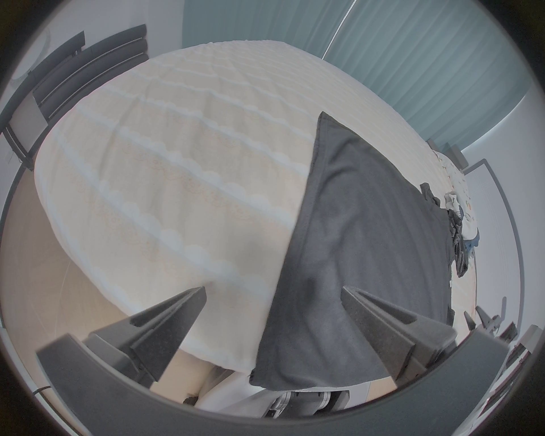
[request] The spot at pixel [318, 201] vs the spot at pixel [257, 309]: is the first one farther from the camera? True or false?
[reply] True.
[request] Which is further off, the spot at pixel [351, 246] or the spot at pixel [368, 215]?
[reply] The spot at pixel [368, 215].
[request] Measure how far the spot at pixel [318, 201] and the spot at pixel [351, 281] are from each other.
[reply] Approx. 0.104 m.
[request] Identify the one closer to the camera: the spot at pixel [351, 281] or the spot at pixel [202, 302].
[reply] The spot at pixel [202, 302].
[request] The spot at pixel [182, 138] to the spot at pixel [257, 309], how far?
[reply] Approx. 0.213 m.
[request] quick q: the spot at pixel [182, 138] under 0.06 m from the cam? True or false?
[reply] False.
